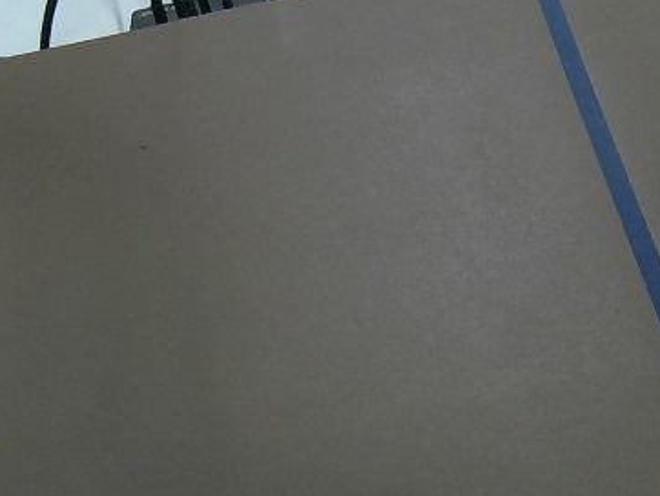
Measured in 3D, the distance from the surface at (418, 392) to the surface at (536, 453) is 0.052 m.
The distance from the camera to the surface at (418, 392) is 0.343 m.
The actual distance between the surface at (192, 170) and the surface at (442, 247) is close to 0.128 m.
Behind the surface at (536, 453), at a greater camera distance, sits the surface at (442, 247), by 0.051 m.
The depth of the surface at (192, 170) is 0.412 m.
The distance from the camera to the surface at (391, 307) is 0.364 m.
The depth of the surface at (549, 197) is 0.382 m.
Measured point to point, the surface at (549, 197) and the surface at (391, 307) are 0.089 m apart.
